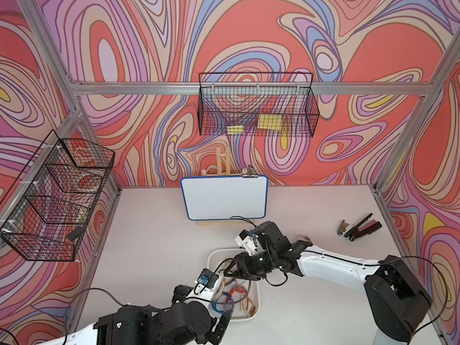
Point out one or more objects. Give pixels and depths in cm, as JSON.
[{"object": "black red pliers", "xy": [352, 231], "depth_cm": 103.4}, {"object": "white board blue rim", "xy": [205, 198], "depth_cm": 98.8}, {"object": "yellow sticky note", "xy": [273, 121], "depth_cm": 91.3}, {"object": "black binder clip", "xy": [250, 174], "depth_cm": 91.7}]
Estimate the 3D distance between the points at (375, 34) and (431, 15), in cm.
15.2
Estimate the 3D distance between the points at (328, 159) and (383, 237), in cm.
37.8
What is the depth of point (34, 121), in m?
0.77
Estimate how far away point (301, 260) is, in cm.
63.3
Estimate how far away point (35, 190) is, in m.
0.73
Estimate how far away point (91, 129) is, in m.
1.02
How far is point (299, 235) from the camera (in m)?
1.05
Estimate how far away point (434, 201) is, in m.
0.92
